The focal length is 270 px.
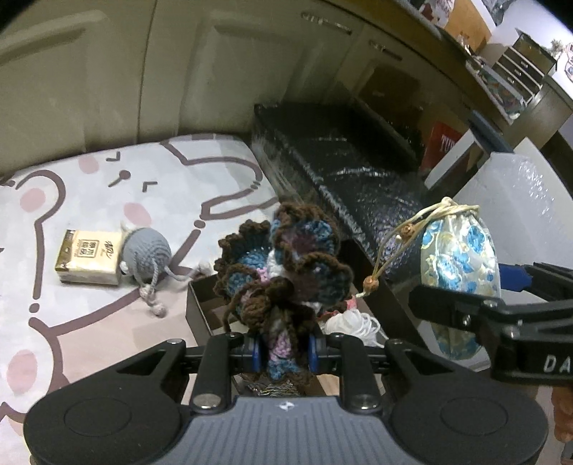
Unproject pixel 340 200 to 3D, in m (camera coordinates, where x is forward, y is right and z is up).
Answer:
(0.317, 0.073, 0.070)

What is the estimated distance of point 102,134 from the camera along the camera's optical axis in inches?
11.58

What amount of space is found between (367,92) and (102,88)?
49.2 centimetres

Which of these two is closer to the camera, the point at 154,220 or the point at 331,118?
the point at 154,220

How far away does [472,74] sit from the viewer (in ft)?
1.46

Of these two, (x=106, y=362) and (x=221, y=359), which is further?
(x=106, y=362)

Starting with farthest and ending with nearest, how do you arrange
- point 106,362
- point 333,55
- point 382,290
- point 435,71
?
1. point 435,71
2. point 333,55
3. point 382,290
4. point 106,362

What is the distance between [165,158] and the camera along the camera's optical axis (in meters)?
0.34

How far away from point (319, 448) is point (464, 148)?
19.29 inches

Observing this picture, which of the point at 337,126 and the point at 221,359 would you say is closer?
the point at 221,359

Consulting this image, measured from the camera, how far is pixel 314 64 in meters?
0.36

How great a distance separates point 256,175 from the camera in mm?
394

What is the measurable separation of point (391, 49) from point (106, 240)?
57.5cm

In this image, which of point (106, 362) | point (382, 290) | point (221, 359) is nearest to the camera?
point (221, 359)

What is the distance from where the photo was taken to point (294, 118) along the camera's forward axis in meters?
0.39

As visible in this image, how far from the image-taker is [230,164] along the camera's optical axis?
0.39 meters

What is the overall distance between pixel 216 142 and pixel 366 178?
25.1 centimetres

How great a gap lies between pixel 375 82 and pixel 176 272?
0.53m

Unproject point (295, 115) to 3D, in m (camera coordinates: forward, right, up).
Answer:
(0.392, 0.023, 0.235)

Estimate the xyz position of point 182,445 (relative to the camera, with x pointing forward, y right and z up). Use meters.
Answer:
(0.042, -0.021, -0.040)

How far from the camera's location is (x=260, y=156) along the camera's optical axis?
402 mm

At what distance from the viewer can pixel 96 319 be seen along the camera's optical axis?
201 millimetres

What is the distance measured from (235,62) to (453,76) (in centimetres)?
57.8
